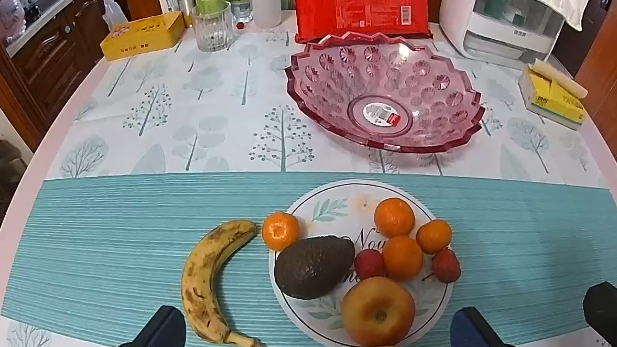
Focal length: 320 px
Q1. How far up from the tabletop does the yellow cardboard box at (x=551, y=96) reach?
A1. 6.0cm

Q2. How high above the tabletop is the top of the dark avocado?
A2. 5.0cm

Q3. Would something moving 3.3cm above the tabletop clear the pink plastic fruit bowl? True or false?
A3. false

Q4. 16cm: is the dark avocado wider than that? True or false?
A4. false

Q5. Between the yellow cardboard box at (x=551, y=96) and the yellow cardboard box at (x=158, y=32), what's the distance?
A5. 79.7cm

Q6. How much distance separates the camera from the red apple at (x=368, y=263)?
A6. 31.1cm

